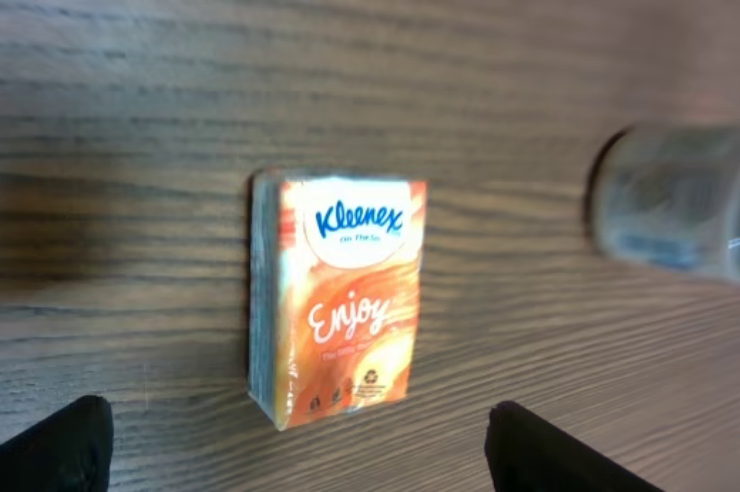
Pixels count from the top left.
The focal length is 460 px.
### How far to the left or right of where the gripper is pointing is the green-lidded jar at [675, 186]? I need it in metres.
right by 0.159 m

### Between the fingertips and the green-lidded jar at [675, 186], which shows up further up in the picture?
the green-lidded jar at [675, 186]

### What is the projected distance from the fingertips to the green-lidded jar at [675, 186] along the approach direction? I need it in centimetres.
12.1 cm

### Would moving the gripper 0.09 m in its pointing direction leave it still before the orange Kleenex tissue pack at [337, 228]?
no

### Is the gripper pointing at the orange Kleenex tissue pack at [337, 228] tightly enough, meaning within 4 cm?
yes

